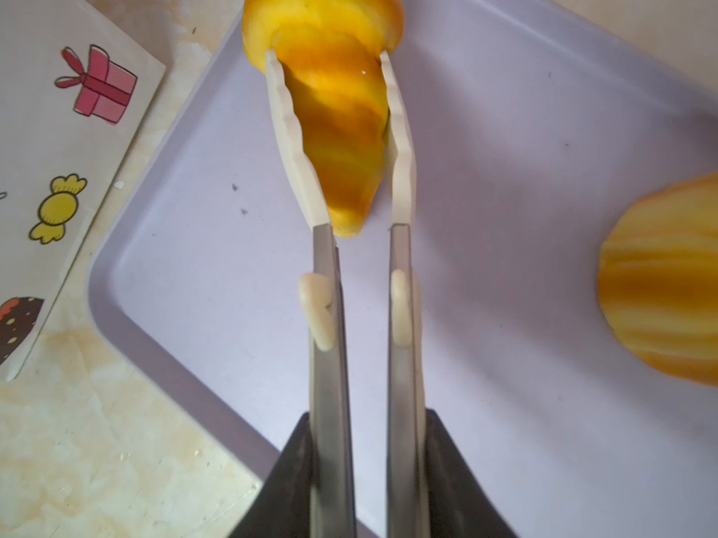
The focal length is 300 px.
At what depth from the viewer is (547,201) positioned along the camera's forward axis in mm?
152

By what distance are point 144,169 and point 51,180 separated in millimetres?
43

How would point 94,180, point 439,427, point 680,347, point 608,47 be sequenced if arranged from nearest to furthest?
point 439,427 < point 680,347 < point 608,47 < point 94,180

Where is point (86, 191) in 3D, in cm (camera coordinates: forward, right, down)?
(18.3, -16.3, -4.4)

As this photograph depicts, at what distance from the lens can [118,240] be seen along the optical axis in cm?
18.5

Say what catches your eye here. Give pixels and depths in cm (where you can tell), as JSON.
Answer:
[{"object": "lavender tray", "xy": [538, 186], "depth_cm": 15.3}, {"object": "croissant", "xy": [338, 140], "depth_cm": 12.4}, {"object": "ring-shaped bun", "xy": [697, 279]}]

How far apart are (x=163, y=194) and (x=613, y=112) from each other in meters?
0.253

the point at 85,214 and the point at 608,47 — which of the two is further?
the point at 85,214

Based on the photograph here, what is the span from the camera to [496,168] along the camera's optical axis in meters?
0.156

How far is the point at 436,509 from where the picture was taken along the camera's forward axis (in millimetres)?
69

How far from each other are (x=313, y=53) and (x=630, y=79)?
0.521 feet

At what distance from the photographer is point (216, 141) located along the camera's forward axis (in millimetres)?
180

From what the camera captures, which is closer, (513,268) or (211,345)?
(513,268)

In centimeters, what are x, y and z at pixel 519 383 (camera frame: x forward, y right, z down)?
(15.2, 8.2, 5.4)

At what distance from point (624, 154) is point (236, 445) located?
0.814ft

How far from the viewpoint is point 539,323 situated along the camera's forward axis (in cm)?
15.1

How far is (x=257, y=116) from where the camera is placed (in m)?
0.177

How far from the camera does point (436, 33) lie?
0.163 metres
